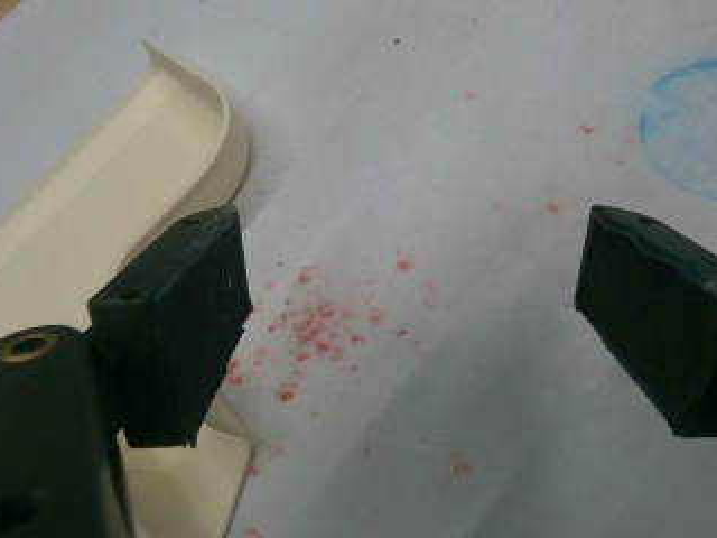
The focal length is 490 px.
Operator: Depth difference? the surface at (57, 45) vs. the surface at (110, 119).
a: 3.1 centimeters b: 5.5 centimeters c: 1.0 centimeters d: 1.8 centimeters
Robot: b: 5.5 centimeters
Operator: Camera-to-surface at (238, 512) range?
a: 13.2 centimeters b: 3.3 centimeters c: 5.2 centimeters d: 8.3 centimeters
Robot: a: 13.2 centimeters
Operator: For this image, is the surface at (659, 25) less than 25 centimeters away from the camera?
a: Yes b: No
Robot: a: Yes
